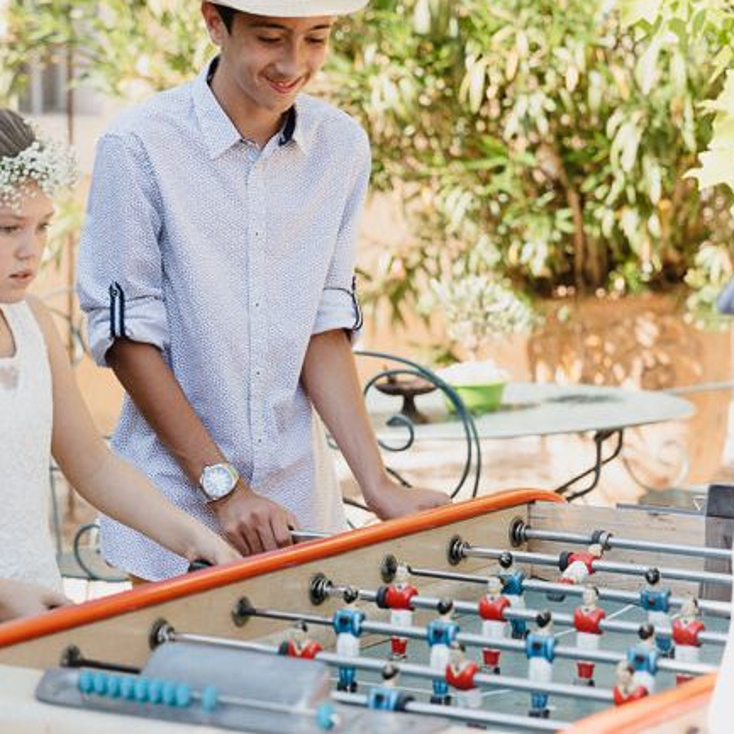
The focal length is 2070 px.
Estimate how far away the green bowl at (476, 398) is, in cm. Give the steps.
Endpoints: (452, 388), (506, 384)
Physical size ≈ 16.1 cm
Apparent size = √((506 - 452)² + (388 - 384)²) = 54 px
Distance from the camera = focal length × physical size / apparent size = 2070 × 16.1 / 54 = 617.2 cm
